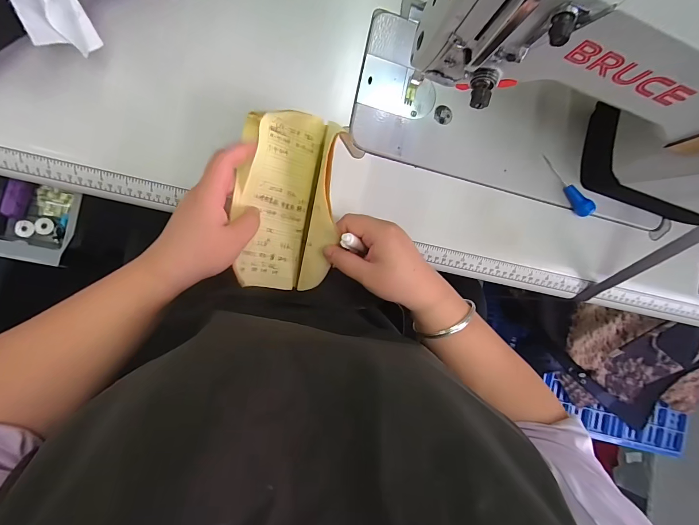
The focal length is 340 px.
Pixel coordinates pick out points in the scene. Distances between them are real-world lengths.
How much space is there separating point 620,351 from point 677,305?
1.142ft

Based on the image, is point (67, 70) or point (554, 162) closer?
point (67, 70)

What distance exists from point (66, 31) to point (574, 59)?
0.449m

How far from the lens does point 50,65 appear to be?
13.83 inches

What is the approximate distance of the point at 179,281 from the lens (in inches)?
11.06

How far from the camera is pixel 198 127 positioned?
0.404m

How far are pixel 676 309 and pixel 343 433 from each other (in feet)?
1.906

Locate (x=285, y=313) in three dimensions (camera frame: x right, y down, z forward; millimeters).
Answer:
(-87, 69, 461)

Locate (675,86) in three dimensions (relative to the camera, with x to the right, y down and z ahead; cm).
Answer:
(25.8, -13.9, 26.8)

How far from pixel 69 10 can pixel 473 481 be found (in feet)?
1.619

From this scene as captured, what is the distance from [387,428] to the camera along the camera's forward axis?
0.213 meters

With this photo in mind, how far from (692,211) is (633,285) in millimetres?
248

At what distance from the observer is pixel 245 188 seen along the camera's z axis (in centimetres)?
32.9

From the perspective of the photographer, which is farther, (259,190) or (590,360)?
(590,360)

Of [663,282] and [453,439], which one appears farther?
[663,282]

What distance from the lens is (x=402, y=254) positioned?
0.318 metres

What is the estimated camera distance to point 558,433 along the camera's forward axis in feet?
0.979

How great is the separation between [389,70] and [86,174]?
0.369m

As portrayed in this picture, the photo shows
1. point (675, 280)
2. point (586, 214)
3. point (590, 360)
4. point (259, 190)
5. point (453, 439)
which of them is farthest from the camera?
point (590, 360)

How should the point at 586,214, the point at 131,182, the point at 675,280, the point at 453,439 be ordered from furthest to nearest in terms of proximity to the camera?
the point at 675,280 > the point at 586,214 > the point at 131,182 > the point at 453,439

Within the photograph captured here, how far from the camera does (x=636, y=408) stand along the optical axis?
86.5 centimetres

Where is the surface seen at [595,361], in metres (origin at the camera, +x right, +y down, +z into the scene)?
(0.576, 0.231, 0.790)

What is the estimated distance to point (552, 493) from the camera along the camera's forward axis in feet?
0.662
